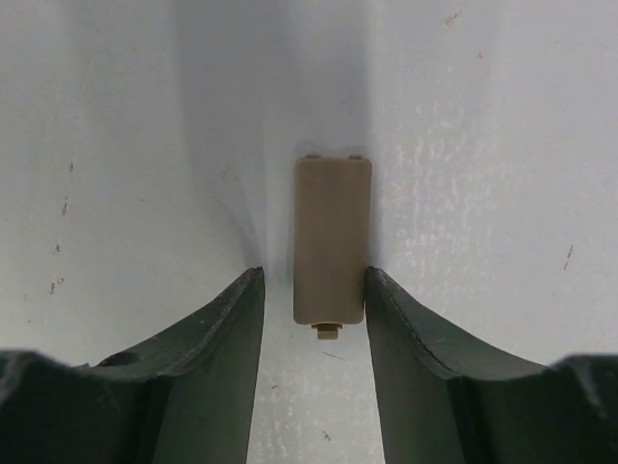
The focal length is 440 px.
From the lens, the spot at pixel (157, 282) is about 0.155m away.
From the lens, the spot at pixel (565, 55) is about 0.125m away.
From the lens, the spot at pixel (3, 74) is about 0.128m away.
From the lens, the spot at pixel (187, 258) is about 0.152m away.
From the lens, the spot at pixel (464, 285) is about 0.155m away.
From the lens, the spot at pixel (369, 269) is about 0.142m away.
